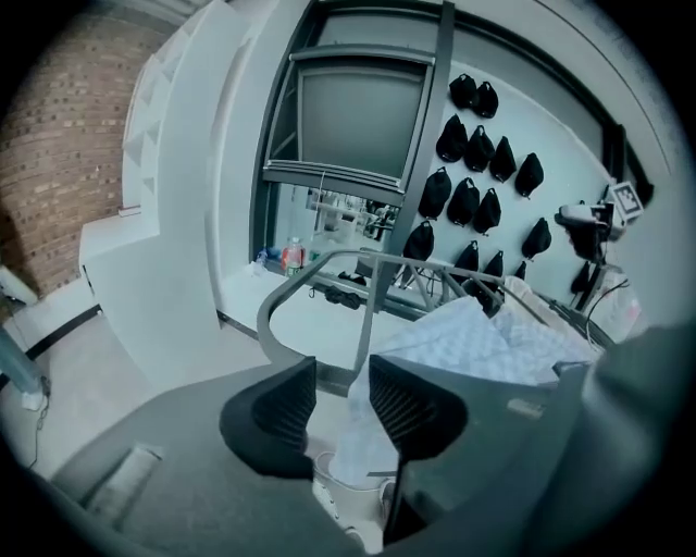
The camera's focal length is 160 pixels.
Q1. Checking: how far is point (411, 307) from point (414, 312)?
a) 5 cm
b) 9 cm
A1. a

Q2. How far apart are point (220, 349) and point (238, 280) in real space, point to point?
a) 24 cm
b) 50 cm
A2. b

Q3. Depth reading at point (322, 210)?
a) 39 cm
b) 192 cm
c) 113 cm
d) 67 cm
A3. c

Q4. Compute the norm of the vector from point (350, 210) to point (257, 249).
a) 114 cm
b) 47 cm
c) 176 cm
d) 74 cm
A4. d

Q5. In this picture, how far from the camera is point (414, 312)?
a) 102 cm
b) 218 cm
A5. a

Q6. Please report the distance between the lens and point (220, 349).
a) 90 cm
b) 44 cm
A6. a

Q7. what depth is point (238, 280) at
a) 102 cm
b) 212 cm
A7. a

